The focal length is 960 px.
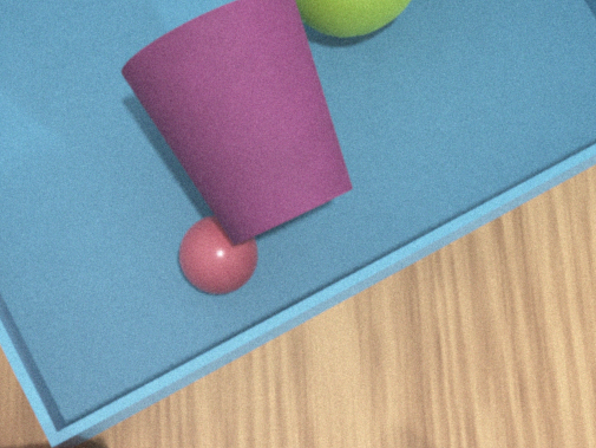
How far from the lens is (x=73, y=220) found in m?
0.496

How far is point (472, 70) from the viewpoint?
54.8 cm

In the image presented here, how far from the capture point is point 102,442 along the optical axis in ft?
1.555

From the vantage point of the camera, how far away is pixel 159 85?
1.382ft

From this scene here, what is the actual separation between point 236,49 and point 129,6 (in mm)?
142

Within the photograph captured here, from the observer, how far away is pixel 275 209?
0.422 metres

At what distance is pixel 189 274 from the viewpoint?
1.545 ft

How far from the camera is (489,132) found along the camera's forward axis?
0.540 metres

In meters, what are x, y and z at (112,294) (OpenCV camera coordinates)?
(-0.095, 0.036, 0.489)

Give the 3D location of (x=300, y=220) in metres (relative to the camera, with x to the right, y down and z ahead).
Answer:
(0.001, -0.002, 0.512)

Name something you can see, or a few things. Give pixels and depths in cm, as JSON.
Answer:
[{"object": "cup", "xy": [244, 111], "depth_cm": 41.4}, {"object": "ball", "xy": [216, 258], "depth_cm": 46.2}]

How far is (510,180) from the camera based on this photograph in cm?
53.4
